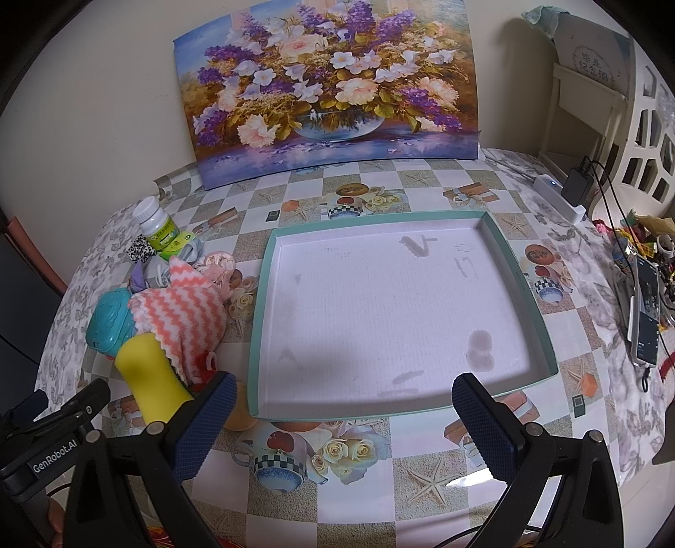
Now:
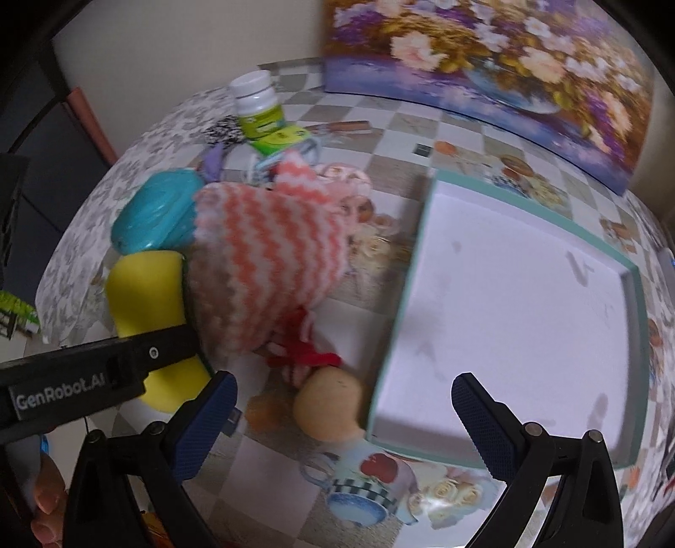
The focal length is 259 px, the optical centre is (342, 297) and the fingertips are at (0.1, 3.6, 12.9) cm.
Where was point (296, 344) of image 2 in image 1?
[205, 373]
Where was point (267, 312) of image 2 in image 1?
[183, 356]
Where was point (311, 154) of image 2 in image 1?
[193, 253]
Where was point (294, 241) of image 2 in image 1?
[187, 311]
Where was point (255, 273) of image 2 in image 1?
[171, 335]
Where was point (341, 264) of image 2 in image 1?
[221, 317]
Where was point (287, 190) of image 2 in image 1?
[178, 283]
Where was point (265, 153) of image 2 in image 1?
[169, 260]
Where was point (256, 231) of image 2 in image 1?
[165, 312]
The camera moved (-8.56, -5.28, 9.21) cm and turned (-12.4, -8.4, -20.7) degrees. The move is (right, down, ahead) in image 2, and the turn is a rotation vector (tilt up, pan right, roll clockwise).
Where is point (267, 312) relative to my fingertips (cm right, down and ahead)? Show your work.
In image 1: (183, 356)
Lens distortion: significant, but it mostly cancels in the depth
Corrected for the turn = (183, 356) rotated by (12.4, 8.4, 20.7) degrees = (231, 249)
Parallax in y = 249 - 312 = -63 px
Pixels from centre = 249 - 297 = -48 px
Depth = (focal length * move down - pixels from centre * move ahead) / parallax = (259 * (-5.28) - (-48) * 9.21) / (-63) = (-1367.52 - (-442.08)) / (-63) = -925.44 / (-63) = 14.7 cm
Right of the camera = (x - centre x) * depth / focal length = (267 - 342) * 14.7 / 259 = -4.3 cm
Down from the camera = (y - centre y) * depth / focal length = (312 - 297) * 14.7 / 259 = 0.9 cm
Offset = (right, down, depth) - fingertips = (-4.3, 0.9, 14.7) - (0.1, 3.6, 12.9) = (-4.4, -2.7, 1.8) cm
Between the fingers? no
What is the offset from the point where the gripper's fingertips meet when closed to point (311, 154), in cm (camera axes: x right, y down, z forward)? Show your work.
In image 1: (193, 253)
Lens distortion: too large to triangulate
Depth by eye: about 21.6 cm
Right of the camera: about -2.8 cm
Down from the camera: about -13.4 cm
Offset = (right, down, depth) - fingertips = (-2.8, -13.4, 21.6) - (0.1, 3.6, 12.9) = (-2.9, -17.0, 8.7) cm
Between the fingers? no
